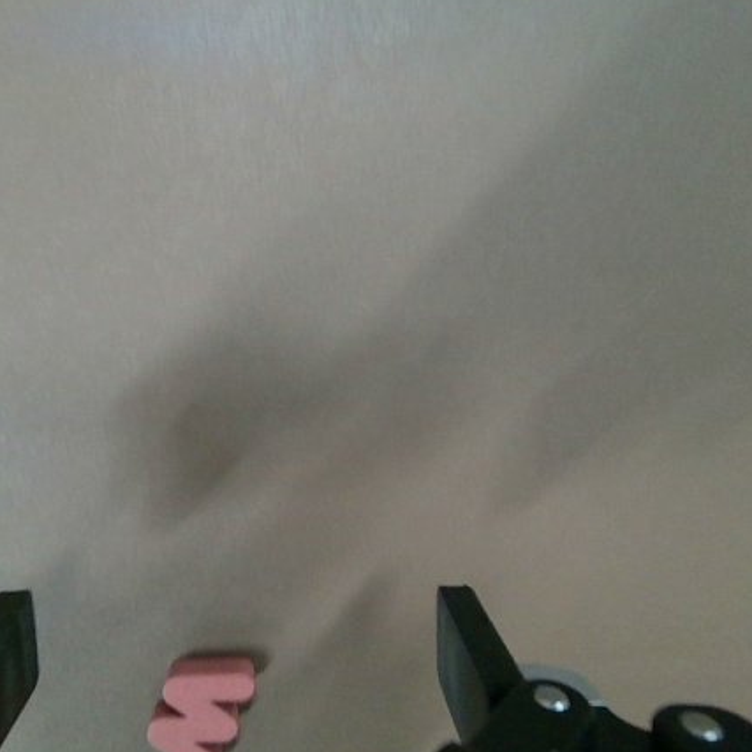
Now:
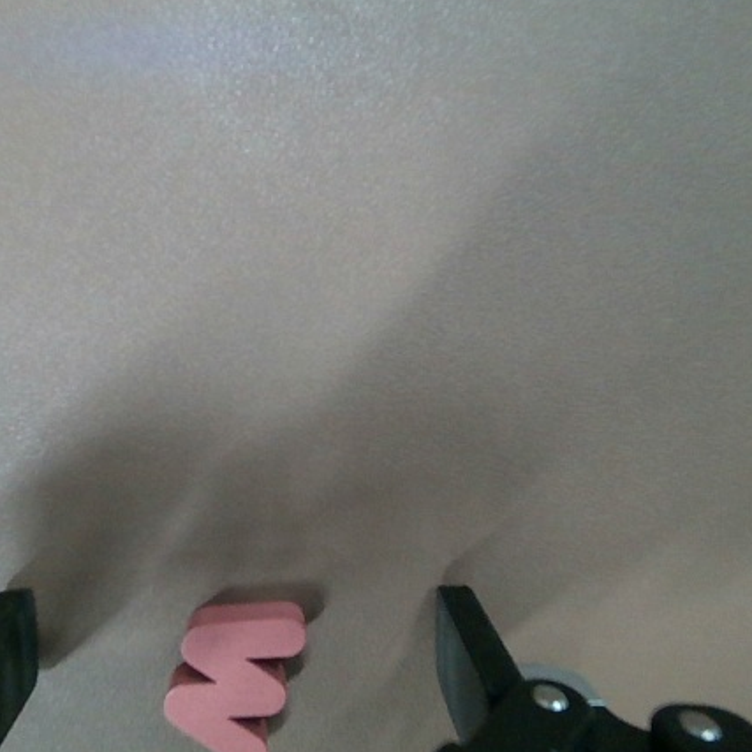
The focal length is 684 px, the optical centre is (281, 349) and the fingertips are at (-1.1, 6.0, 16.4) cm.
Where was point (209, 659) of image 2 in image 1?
[182, 700]
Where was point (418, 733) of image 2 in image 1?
out of view
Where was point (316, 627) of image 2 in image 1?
[262, 679]
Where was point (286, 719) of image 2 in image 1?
[236, 746]
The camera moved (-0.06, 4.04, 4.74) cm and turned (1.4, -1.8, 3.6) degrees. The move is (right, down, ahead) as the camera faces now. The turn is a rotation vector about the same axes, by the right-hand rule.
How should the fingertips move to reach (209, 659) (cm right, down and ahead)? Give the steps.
Same point in image 1: (182, 700)
Lens distortion: small
With the camera's turn undone = (182, 700) rotated by (-1.4, 1.8, -3.6) degrees = (226, 725)
Disparity in y = 725 − 659 = 66 px
Pixels from centre = 725 − 349 = 376 px
Depth = (focal length × move down − pixels from centre × move ahead) / disparity = (684 × 4.04 − 376 × 4.74) / 66 = (2763.36 − 1782.24) / 66 = 981.12 / 66 = 14.9 cm
Right of the camera = (x − centre x) × depth / focal length = (209 − 281) × 14.9 / 684 = -1.6 cm
Down from the camera = (y − centre y) × depth / focal length = (659 − 349) × 14.9 / 684 = 6.8 cm
Offset = (right, down, depth) − fingertips = (-1.6, 6.8, 14.9) − (-1.1, 6.0, 16.4) = (-0.5, 0.8, -1.5) cm
Is that point where the fingertips would close? yes
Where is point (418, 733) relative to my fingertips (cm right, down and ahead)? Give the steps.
Same point in image 1: out of view, so can't triangulate
Depth by eye ≈ 15.1 cm
Right of the camera = (x − centre x) × depth / focal length = (418 − 281) × 15.1 / 684 = 3.0 cm
Down from the camera = (y − centre y) × depth / focal length = (733 − 349) × 15.1 / 684 = 8.5 cm
Offset = (right, down, depth) − fingertips = (3.0, 8.5, 15.1) − (-1.1, 6.0, 16.4) = (4.1, 2.5, -1.3) cm
Is that point where the fingertips would close? no
